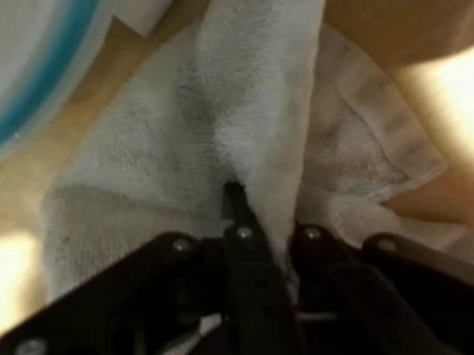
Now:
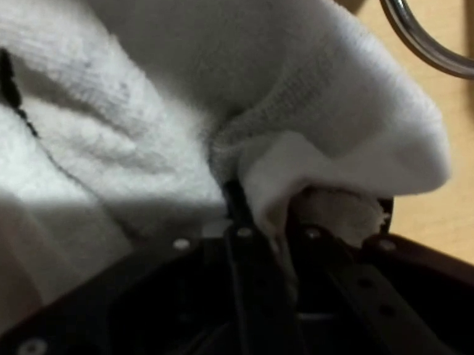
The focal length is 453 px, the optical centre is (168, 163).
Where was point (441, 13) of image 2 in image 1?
out of view
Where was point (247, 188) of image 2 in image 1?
on the gripper
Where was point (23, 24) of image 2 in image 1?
out of view
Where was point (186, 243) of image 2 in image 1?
on the gripper
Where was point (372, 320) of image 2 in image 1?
on the gripper
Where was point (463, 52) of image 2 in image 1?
out of view
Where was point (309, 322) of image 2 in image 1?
on the gripper
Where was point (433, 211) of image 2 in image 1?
out of view
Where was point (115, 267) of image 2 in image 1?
on the gripper
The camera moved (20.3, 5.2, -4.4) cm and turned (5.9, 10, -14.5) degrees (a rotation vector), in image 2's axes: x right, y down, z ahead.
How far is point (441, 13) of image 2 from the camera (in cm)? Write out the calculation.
Same point in image 1: out of view, so can't triangulate
Depth by eye ~ 25.2 cm
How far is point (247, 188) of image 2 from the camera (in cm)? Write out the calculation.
Same point in image 1: it moves with the camera, so can't triangulate
Depth by eye ~ 14.9 cm
